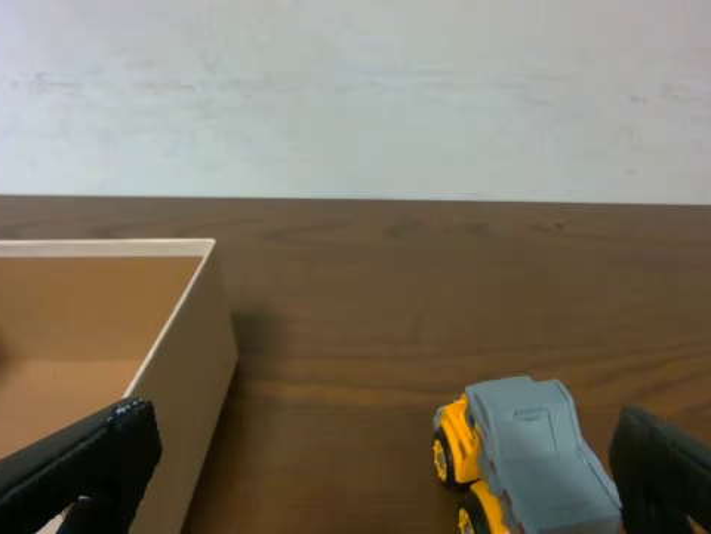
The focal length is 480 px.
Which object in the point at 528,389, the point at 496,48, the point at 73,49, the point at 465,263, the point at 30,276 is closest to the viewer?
the point at 528,389

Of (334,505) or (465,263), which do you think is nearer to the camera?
(334,505)

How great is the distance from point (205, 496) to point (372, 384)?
4.99 inches

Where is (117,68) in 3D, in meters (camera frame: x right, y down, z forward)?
(-0.268, -0.224, 0.552)

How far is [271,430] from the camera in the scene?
0.310 m

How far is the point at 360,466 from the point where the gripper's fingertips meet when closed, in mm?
207

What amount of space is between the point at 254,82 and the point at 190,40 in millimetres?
78

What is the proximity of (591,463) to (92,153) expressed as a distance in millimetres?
630

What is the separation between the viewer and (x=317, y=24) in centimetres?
50.8

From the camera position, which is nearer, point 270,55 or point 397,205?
point 270,55

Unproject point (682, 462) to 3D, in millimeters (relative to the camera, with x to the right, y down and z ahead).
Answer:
(50, 30, 71)

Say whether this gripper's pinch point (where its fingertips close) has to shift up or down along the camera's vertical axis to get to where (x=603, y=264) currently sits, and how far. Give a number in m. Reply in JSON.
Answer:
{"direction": "up", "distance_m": 0.037}

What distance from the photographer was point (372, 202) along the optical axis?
2.003 feet

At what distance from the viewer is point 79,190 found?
634 millimetres

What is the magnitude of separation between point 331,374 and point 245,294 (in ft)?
0.434

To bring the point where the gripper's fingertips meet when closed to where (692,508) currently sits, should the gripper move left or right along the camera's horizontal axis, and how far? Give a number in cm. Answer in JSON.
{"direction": "right", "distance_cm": 4.6}

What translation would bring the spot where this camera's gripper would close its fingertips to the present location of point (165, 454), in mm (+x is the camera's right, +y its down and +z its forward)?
(-93, 53, 134)

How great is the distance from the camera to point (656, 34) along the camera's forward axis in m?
0.497

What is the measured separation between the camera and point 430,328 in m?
0.393

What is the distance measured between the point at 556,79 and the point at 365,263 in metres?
0.301

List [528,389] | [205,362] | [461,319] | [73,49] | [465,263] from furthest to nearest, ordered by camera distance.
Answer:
1. [73,49]
2. [465,263]
3. [461,319]
4. [205,362]
5. [528,389]

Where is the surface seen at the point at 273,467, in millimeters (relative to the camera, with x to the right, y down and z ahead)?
(-48, 119, 286)

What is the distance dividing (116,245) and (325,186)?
32.1 cm

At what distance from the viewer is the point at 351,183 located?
59.8 cm

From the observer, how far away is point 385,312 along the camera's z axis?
1.355 feet

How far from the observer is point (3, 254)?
0.318 meters

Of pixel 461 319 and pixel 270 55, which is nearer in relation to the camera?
pixel 461 319
